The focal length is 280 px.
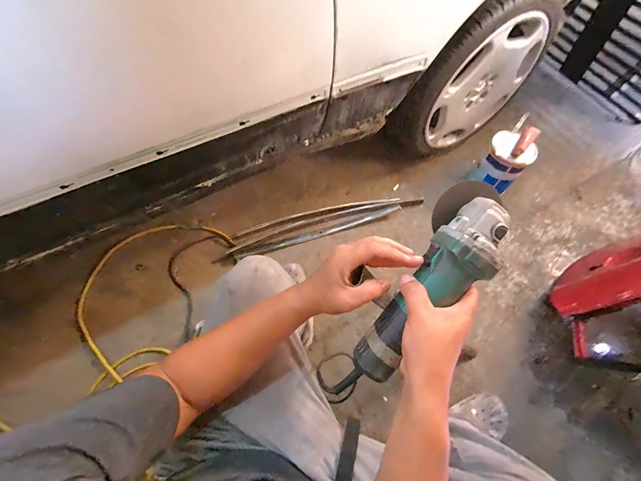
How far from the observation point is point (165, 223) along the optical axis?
1130mm

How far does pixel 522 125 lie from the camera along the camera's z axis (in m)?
1.09

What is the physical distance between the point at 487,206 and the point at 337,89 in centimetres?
56.7

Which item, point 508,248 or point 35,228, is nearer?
point 35,228

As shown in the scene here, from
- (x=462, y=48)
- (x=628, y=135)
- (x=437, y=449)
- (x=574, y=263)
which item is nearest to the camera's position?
(x=437, y=449)

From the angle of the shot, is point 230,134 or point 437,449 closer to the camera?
point 437,449

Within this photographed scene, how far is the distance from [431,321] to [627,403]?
41.74 inches

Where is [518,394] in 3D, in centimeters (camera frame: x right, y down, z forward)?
(63.3, 49.4, 90.1)

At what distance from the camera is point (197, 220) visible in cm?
116.5

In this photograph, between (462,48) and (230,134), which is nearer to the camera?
(230,134)

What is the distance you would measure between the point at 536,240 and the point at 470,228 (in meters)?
1.06

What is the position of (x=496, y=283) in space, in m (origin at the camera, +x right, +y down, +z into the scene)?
(0.661, 0.162, 1.055)

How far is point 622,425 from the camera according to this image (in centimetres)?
82.6

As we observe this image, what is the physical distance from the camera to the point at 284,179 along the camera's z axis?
1.14 meters

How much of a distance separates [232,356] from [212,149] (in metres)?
0.53

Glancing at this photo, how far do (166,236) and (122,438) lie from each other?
98.6 cm

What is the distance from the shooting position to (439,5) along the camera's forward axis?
2.213ft

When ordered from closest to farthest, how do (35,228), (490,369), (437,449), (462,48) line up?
(437,449) → (35,228) → (462,48) → (490,369)

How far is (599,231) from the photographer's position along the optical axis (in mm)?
1149

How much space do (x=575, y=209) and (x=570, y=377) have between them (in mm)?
697

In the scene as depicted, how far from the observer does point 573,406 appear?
34.20 inches

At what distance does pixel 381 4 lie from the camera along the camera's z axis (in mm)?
620

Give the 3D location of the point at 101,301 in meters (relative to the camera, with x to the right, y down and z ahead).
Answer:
(-0.806, 0.223, 1.035)
